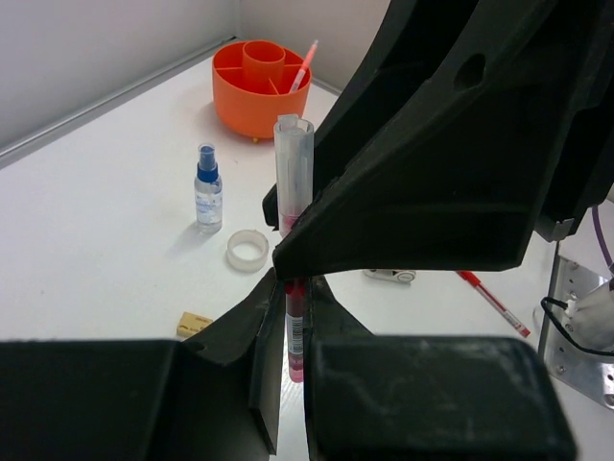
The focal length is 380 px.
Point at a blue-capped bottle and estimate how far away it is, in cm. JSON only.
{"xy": [207, 182], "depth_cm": 41.0}
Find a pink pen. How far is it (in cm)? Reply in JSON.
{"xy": [305, 64], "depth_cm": 57.3}
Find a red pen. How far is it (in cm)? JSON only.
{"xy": [500, 306], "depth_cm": 48.6}
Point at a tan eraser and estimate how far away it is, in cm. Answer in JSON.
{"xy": [193, 324], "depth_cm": 39.2}
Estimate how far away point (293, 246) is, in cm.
11.6
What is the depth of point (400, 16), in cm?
11.5
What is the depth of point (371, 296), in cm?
46.4
